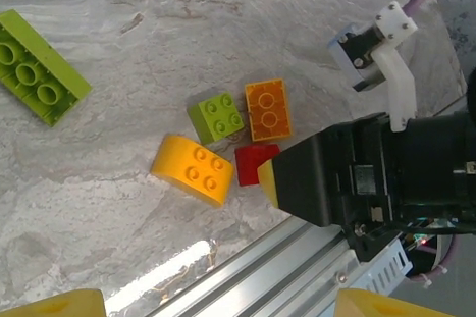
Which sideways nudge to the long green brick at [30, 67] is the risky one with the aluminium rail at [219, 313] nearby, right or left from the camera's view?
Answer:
right
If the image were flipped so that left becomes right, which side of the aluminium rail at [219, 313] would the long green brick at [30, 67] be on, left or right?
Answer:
right
